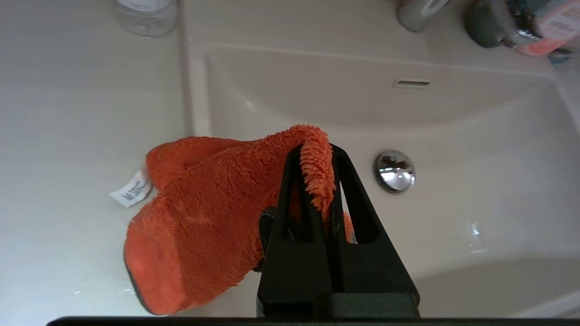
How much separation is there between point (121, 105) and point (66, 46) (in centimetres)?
8.7

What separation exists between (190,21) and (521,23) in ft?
1.43

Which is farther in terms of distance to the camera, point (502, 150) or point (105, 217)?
point (502, 150)

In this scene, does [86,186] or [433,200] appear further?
[433,200]

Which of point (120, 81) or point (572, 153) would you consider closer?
point (120, 81)

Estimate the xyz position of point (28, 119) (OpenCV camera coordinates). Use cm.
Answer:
(-23.9, -4.6, 27.0)

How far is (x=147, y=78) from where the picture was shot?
0.33 m

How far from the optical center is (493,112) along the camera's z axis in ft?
1.72

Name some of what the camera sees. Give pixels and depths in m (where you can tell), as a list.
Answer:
- towel (204, 217)
- small white tag (130, 193): 0.277 m

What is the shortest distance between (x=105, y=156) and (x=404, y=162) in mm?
401

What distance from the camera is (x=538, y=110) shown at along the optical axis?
500 mm

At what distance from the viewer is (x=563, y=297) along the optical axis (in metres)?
0.39

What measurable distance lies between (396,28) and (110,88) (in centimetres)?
36.6

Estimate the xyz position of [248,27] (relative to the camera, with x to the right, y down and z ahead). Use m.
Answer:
(-0.044, -0.155, 0.323)

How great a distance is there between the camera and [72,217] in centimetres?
25.4

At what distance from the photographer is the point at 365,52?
14.35 inches

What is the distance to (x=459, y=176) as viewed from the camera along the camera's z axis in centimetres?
49.8

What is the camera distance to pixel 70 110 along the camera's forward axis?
0.938ft
